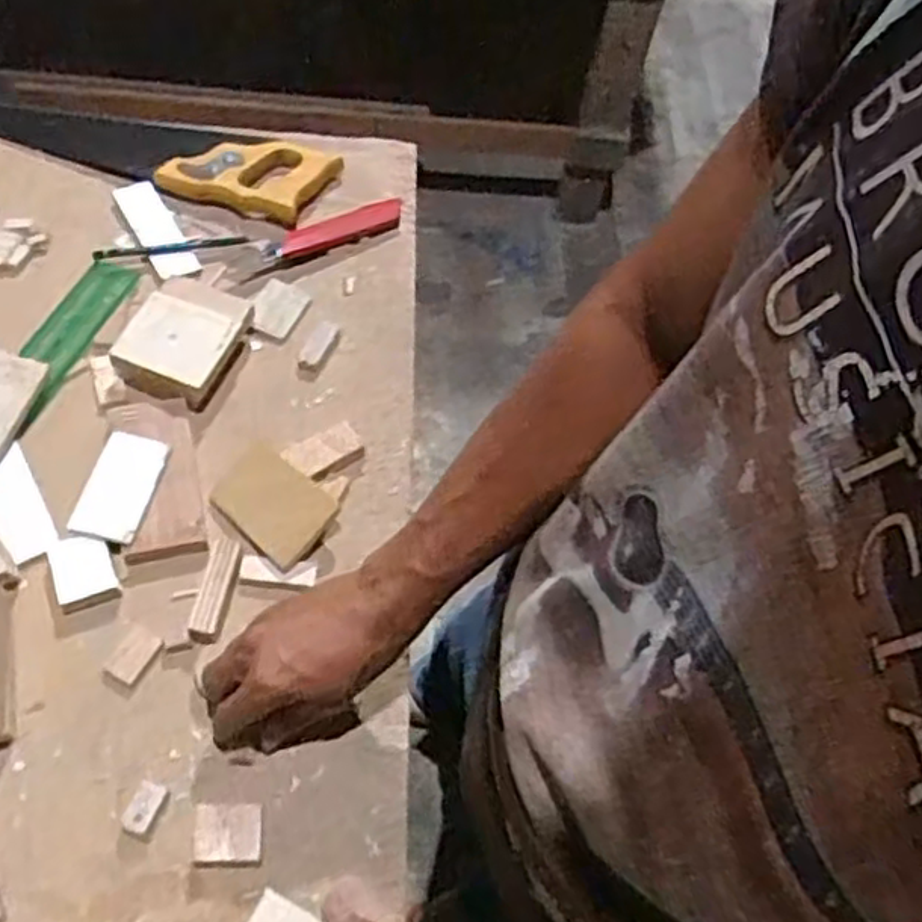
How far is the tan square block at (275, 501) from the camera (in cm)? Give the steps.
Opposite edges: (231, 467), (318, 545)
True size ≈ 8.6 cm
Size in the image = √((318 − 231)² + (545 − 467)²) = 117 px
Focal length ≈ 920 px
Distance = focal length × true size / size in the image = 920 × 8.6 / 117 = 67.6 cm
